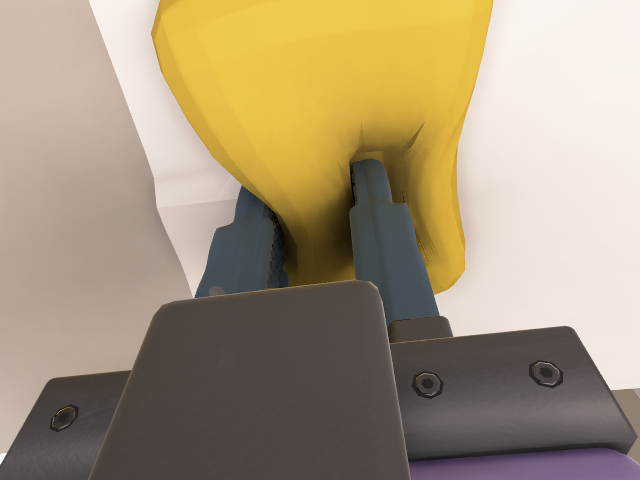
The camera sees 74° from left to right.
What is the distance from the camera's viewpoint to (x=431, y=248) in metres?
0.15

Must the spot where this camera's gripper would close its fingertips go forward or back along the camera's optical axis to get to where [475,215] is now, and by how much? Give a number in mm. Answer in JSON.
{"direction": "forward", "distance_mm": 20}

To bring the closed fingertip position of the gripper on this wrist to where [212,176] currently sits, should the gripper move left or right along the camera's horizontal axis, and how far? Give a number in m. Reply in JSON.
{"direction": "left", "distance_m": 0.040}

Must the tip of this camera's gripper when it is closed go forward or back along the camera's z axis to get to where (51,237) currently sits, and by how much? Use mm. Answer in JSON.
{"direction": "forward", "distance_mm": 21}

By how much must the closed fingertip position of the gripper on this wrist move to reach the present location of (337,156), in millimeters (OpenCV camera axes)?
(6, -10, -31)

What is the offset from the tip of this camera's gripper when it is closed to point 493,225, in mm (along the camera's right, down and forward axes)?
(74, 9, 21)

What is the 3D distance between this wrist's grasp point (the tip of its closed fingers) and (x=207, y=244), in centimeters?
5.5

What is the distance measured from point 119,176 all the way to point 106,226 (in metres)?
0.03

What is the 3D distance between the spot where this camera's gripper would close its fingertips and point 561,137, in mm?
93

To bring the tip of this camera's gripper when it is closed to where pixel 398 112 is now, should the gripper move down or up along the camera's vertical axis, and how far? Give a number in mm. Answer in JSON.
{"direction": "up", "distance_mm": 20}

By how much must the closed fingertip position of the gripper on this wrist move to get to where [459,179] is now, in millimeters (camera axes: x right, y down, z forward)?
(55, -9, 9)

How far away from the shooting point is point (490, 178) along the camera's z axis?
0.17 m

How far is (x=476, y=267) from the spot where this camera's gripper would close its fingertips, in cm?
8.6

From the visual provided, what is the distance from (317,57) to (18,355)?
0.23 metres

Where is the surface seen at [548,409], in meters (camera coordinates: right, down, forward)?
(0.033, 0.024, 0.061)

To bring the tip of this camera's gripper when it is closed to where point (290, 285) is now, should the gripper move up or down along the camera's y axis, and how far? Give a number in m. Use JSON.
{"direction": "down", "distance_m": 0.031}

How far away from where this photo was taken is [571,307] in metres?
0.22

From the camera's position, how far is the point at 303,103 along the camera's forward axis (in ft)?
0.37

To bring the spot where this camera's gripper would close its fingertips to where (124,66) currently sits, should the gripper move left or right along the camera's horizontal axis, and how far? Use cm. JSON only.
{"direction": "left", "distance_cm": 6.2}

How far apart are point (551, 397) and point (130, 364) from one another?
0.22m
